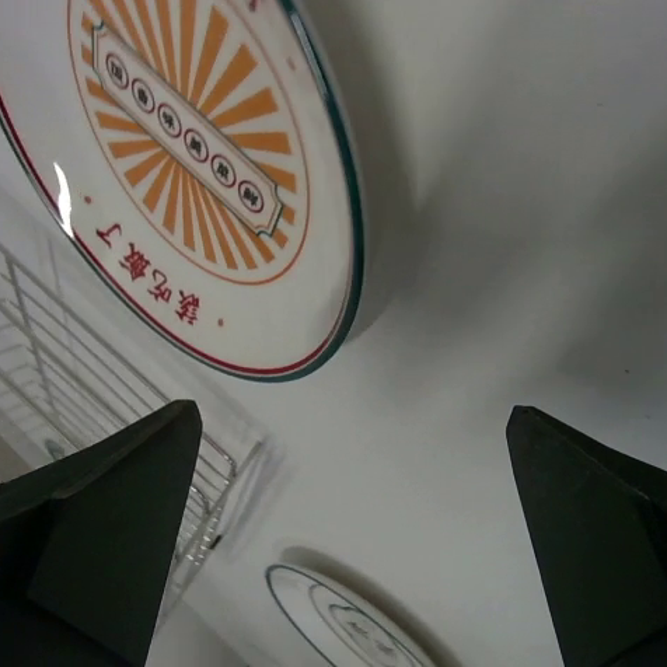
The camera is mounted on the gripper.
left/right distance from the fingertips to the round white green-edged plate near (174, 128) 66 mm to the left to line up with the round white green-edged plate near (174, 128).
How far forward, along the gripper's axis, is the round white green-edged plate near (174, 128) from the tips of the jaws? Still 114 mm.
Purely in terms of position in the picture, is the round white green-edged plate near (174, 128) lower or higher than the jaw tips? The round white green-edged plate near (174, 128) is higher in the picture.
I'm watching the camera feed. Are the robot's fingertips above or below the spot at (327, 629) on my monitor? The robot's fingertips appear above the spot at (327, 629) in the 2D image.
